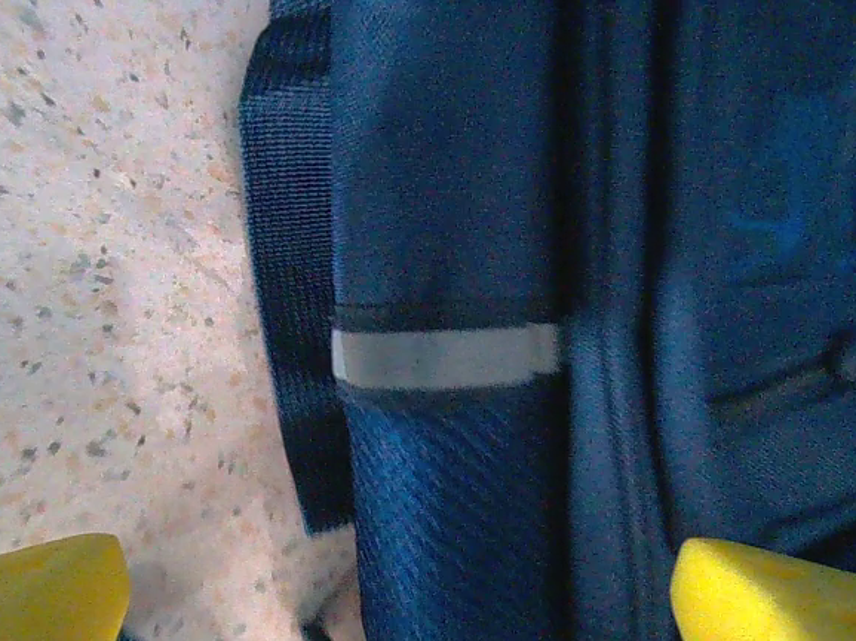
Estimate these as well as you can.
> What planar move lines the claw up with the backpack at x=557, y=238, no forward motion? (in meters) Reply in plain English.
0.031 meters to the right and 0.042 meters up should do it.
> Please estimate how far the backpack at x=557, y=238 lies ahead of the gripper tips along its pointing axis. (in meters) Reply in plain English.
That'd be 0.044 meters.
